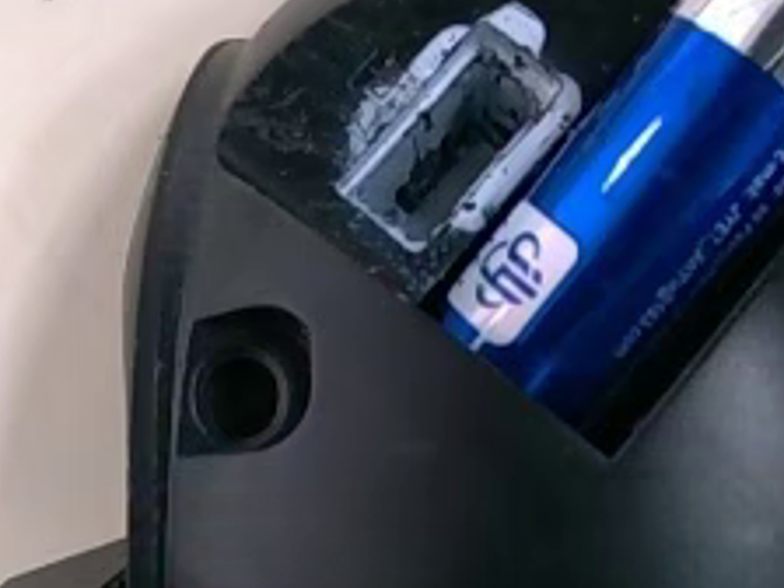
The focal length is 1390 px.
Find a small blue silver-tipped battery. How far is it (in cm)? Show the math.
Position in the image: (782, 47)
Opposite edges: (600, 108), (755, 233)
Size in pixels = √((755 - 600)² + (233 - 108)²) = 199 px
Actual size ≈ 1.2 cm
Depth = focal length × actual size / size in pixels = 1390 × 1.2 / 199 = 8.4 cm
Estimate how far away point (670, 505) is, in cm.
8.4
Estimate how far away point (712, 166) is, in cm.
8.1
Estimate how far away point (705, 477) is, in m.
0.08
